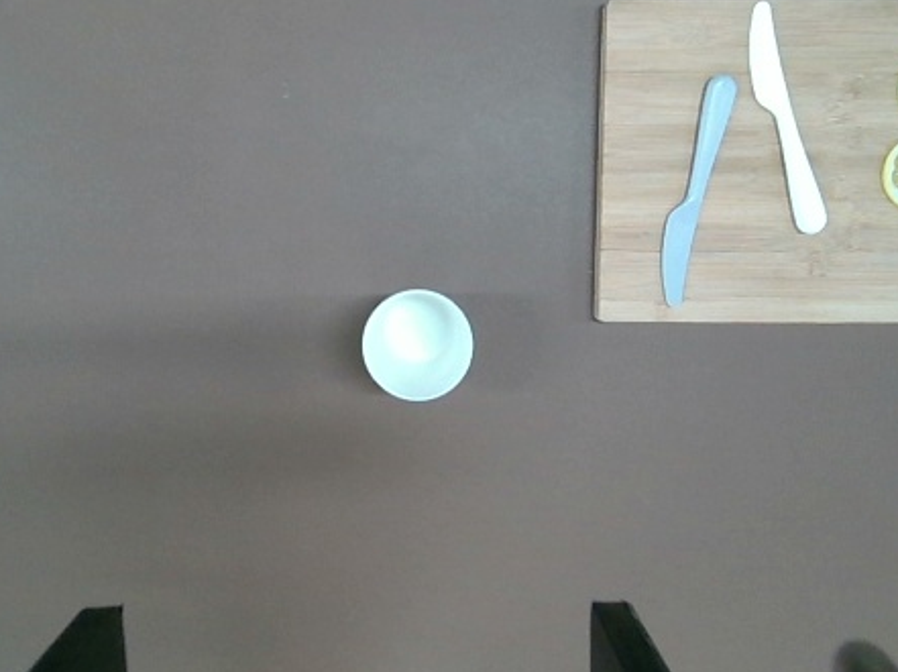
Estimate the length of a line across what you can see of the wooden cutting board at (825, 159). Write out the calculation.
Physical size ≈ 23.7 cm
Edge pixels: (825, 1), (825, 320)
Size in pixels = 320 − 1 = 319 px
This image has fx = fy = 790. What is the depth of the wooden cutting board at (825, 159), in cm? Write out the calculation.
Depth = focal length × physical size ÷ size in pixels = 790 × 23.7 ÷ 319 = 58.7 cm
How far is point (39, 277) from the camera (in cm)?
62.2
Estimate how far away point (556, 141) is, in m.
0.602
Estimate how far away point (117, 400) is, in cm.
63.5
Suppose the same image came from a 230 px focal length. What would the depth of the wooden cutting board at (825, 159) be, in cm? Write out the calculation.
Depth = focal length × physical size ÷ size in pixels = 230 × 23.7 ÷ 319 = 17.1 cm
